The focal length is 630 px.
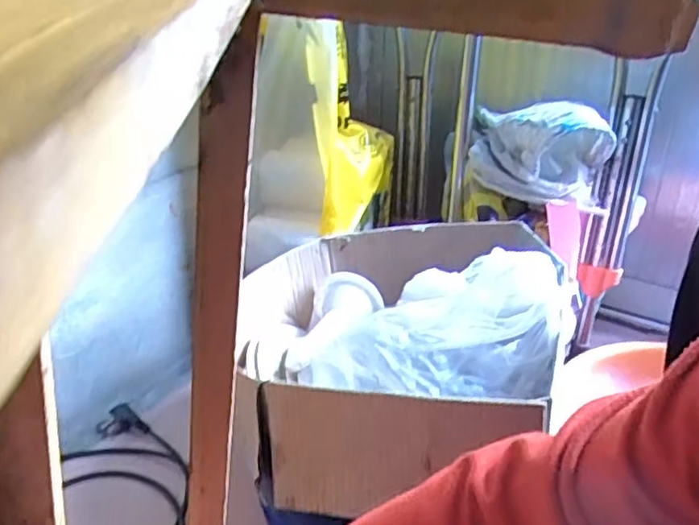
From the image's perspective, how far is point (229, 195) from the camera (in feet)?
1.182

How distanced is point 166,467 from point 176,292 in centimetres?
24.5

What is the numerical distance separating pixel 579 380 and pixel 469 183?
1.042 ft

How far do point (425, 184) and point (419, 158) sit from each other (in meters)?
0.057

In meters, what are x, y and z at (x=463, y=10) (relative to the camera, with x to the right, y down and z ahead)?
(0.056, -0.123, 0.310)

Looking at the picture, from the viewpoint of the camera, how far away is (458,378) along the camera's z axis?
0.662 m

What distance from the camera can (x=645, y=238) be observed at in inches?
42.00

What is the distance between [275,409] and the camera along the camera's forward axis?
0.571 metres

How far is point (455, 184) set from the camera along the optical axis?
3.256 feet

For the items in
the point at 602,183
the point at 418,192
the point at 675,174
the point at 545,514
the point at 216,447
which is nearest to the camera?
the point at 545,514

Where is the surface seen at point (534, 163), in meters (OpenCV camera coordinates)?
(0.256, -0.138, 0.877)

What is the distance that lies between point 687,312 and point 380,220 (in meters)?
0.711

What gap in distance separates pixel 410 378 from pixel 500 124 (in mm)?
427

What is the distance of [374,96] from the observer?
4.240ft

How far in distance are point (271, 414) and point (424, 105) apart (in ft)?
2.300

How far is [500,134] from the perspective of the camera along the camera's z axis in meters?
0.910

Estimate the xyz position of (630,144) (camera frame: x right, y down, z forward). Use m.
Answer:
(0.397, -0.167, 0.898)

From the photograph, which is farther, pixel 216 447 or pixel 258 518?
pixel 258 518

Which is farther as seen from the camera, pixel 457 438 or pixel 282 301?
pixel 282 301

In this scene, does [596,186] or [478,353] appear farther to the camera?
[596,186]

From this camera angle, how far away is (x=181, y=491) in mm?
812

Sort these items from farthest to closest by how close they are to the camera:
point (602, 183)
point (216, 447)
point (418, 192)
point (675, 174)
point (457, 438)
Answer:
1. point (418, 192)
2. point (675, 174)
3. point (602, 183)
4. point (457, 438)
5. point (216, 447)

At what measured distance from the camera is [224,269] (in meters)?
0.396
